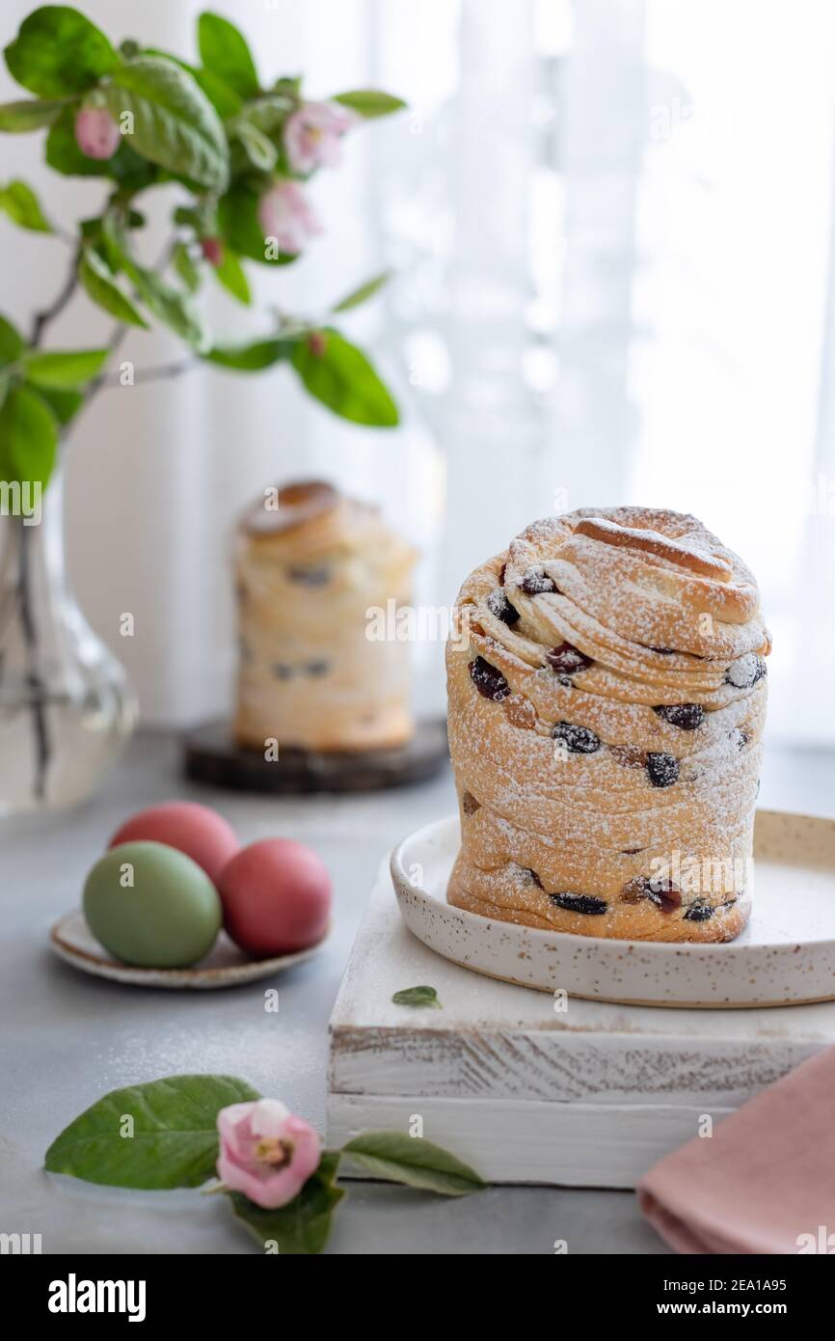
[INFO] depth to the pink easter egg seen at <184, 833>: 85.6 centimeters
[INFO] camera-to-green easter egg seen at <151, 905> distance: 79.8 centimeters
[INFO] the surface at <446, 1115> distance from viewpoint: 66.9 centimeters
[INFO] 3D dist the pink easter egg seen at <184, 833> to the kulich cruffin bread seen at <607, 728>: 23.8 centimeters
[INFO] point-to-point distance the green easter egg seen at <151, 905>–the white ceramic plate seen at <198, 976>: 3.5 centimeters
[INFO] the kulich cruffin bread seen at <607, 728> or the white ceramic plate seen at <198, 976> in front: the kulich cruffin bread
